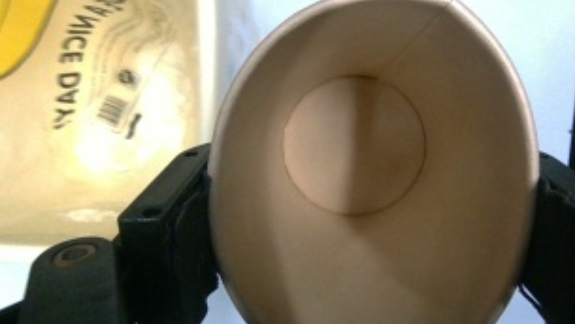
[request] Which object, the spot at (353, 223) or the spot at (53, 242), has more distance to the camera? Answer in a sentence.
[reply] I'd go with the spot at (53, 242).
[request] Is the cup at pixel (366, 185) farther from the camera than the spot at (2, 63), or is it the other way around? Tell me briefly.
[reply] The spot at (2, 63), by depth.
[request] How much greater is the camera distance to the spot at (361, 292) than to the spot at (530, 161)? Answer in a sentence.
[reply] It's 27 mm farther away.
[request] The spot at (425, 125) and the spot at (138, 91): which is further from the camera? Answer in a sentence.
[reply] The farther one is the spot at (138, 91).
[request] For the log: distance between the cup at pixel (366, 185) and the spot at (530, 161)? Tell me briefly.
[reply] 77 mm
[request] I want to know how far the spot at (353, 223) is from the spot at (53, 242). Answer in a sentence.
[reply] That's roughly 137 mm.
